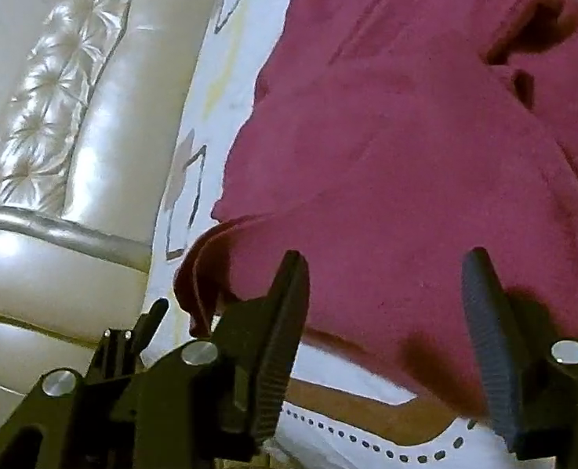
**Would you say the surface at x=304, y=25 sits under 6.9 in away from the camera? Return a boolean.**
false

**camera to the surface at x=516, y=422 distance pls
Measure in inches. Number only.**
2.7

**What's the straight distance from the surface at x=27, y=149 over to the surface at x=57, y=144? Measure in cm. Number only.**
9.6

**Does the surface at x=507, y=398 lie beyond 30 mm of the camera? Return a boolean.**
true

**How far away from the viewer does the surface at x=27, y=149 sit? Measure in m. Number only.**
1.187

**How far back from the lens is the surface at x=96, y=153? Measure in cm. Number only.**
120.1

